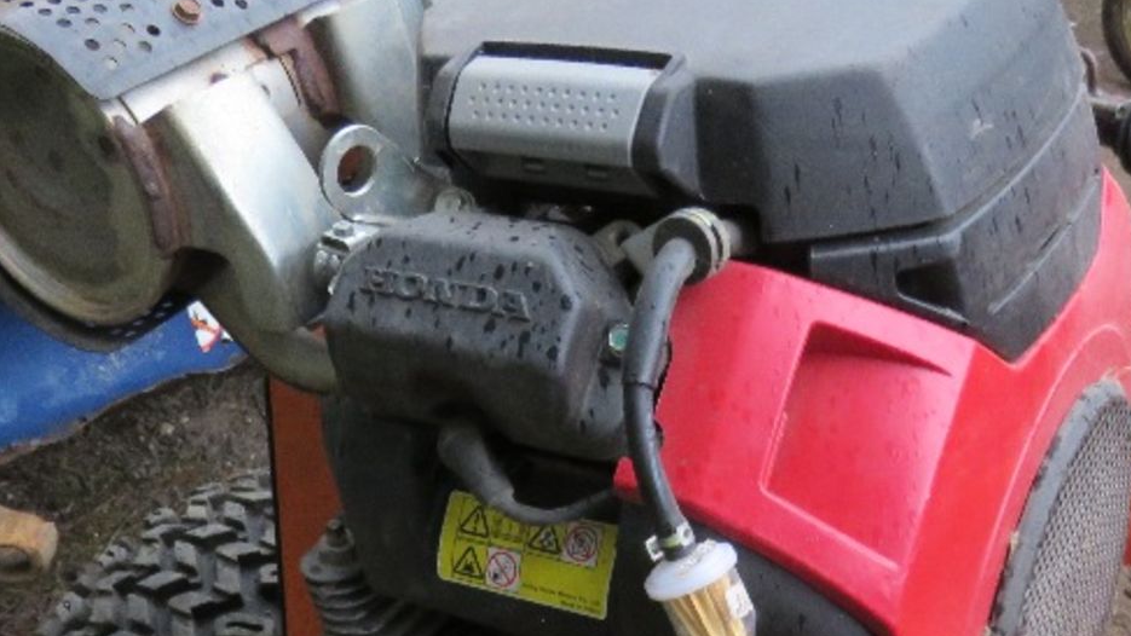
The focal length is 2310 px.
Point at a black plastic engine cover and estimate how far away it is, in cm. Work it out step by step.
Pixel: (801, 98)
Edge pixels: (433, 10), (1097, 167)
Span in the image = √((1097 - 433)² + (167 - 10)²) = 682 px
Real span ≈ 28.8 cm
Depth = focal length × real span / span in the image = 2310 × 28.8 / 682 = 97.5 cm
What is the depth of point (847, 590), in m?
0.968
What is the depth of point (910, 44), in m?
0.950
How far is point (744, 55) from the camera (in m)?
0.948
